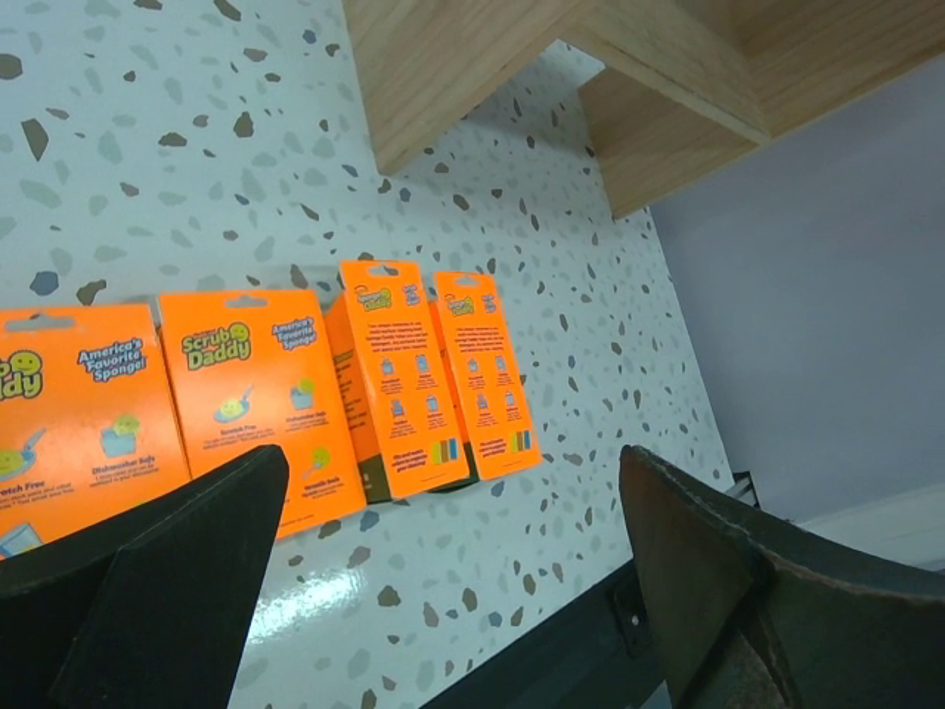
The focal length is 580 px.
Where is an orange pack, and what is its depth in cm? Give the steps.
Pixel: (251, 368)
Edge pixels: (182, 426), (337, 389)
Apparent size = √((337 - 182)² + (426 - 389)²) = 159 px
True size ≈ 9.7 cm
Depth = focal length · true size / apparent size = 580 · 9.7 / 159 = 35.4 cm
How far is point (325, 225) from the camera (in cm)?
46.3
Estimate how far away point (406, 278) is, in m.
0.417
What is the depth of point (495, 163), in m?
0.637
